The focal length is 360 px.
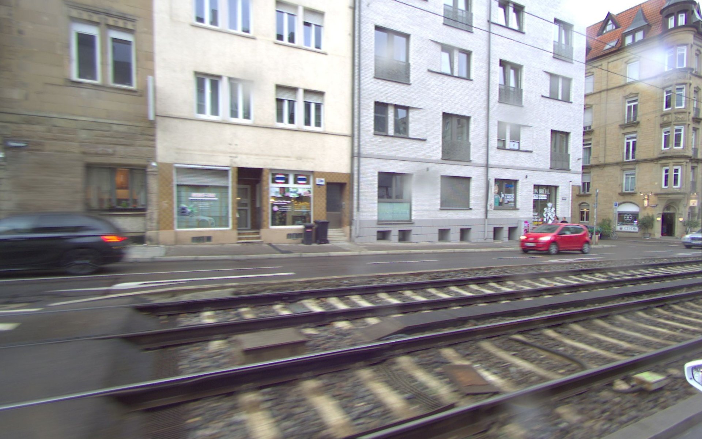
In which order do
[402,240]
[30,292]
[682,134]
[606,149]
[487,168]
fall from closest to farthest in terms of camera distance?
1. [30,292]
2. [402,240]
3. [487,168]
4. [682,134]
5. [606,149]

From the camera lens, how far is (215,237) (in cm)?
1480

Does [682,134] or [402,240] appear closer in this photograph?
[402,240]

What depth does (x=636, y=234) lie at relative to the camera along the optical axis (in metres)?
34.7

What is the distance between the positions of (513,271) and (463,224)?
11559 millimetres

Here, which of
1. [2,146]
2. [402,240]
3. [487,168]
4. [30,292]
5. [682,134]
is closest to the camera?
[30,292]

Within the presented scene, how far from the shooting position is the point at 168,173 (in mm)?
13987

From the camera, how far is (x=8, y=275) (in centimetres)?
807

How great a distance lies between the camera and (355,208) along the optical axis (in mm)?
17701

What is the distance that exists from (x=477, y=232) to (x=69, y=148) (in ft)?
64.9

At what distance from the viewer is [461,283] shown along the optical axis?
8.64m

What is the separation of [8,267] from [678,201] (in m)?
46.0

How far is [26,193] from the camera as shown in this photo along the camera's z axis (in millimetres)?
12532

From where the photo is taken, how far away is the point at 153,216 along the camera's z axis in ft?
45.2

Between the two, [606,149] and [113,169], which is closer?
[113,169]

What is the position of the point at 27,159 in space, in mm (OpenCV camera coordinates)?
(-11144, -2055, 12310)

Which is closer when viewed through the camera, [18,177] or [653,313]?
[653,313]

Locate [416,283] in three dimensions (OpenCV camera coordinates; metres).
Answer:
(1.42, 1.32, 8.10)

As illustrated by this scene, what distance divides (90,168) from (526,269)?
1492 cm

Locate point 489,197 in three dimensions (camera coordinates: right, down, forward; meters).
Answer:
(8.11, -1.42, 21.56)

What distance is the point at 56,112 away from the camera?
40.4ft

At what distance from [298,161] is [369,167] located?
370 cm

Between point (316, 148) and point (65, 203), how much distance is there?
32.0 feet
